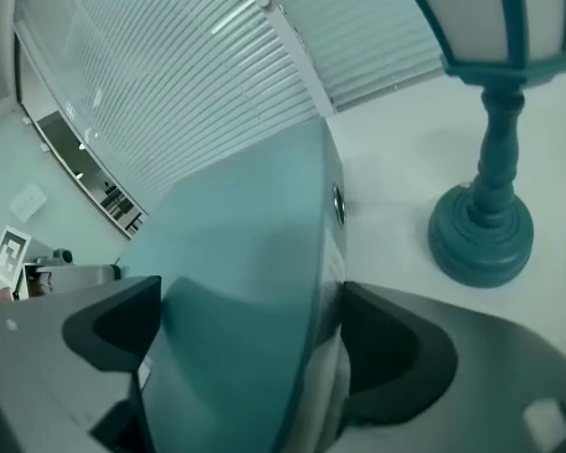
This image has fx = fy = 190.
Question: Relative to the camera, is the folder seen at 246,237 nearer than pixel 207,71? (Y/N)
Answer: Y

